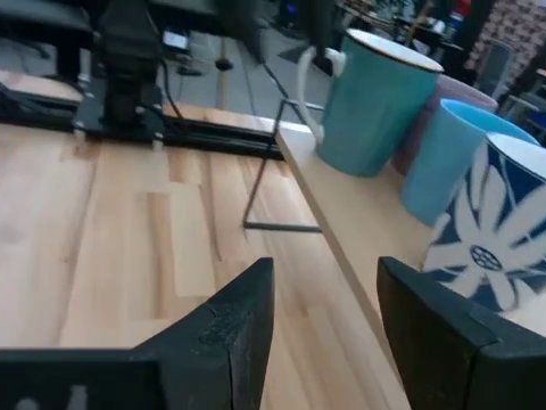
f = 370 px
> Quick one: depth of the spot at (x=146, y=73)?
54.2 cm
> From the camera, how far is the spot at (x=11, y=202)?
41.8 cm
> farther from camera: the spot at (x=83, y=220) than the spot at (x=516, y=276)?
Yes
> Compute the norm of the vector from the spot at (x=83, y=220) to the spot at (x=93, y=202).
3.6 cm
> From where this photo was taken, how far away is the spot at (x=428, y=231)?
32.1 cm
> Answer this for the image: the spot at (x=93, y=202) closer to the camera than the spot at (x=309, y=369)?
No
